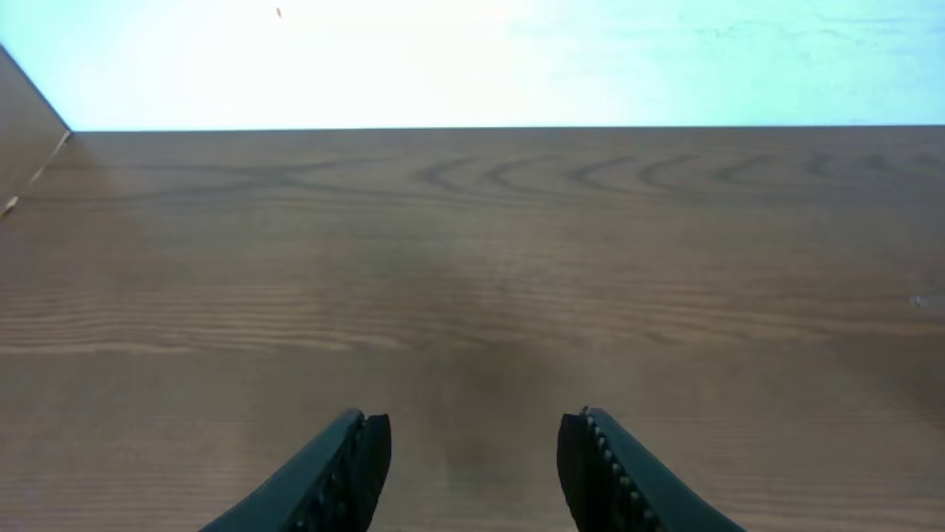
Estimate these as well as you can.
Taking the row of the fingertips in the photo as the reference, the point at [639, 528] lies below it.
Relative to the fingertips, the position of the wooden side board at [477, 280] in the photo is higher.
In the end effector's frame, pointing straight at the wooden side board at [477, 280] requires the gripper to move down.
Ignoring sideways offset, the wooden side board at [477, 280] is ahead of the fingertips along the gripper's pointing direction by 41 centimetres.
